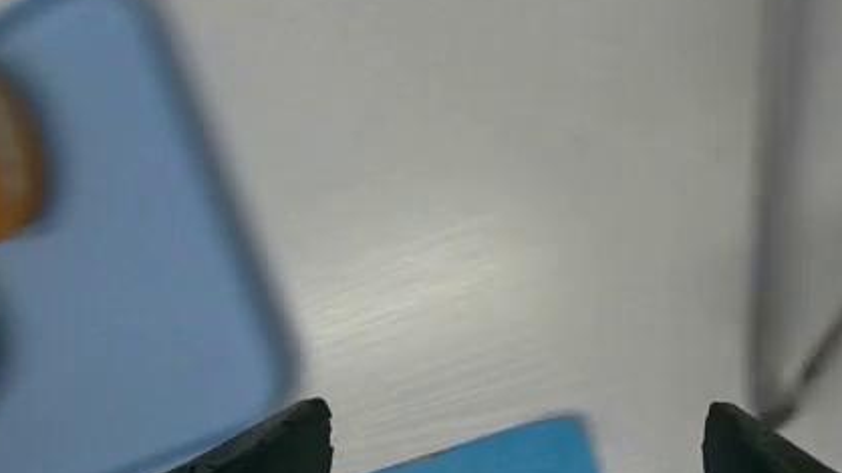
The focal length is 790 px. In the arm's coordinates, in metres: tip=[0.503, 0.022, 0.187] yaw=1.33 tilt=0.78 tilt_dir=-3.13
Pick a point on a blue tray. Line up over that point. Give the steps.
Blue tray: pixel (133, 335)
Spot straight below the gripper: (635, 312)
Error right in the image ≈ -0.234 m
Error up in the image ≈ -0.016 m
Image right, in the arm's axes = (cos(yaw), sin(yaw)) = (cos(1.33), sin(1.33)) = (0.238, 0.971)
Image up, in the arm's axes = (-sin(yaw), cos(yaw)) = (-0.971, 0.238)
Move = error right × image right + error up × image up = -0.234 × (0.238, 0.971) + (-0.016) × (-0.971, 0.238) = (-0.040, -0.231) m
Target = tip + move = (0.503, 0.022) + (-0.040, -0.231) = (0.463, -0.209) m
Length of the move = √((-0.040)² + (-0.231)²) = 0.234 m
Lined up before the move (within 0.02 m)? 0.234 ≥ 0.02, so no
